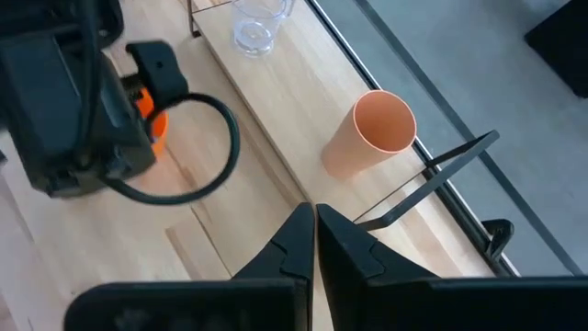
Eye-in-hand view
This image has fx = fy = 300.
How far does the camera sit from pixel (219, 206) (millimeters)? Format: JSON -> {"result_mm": 426}
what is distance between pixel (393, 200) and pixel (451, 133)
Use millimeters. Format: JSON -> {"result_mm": 1419}
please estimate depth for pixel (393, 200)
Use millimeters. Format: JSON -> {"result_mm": 482}
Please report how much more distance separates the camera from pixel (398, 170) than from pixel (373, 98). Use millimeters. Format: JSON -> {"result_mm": 120}
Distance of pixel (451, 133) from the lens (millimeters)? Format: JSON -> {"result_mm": 1676}
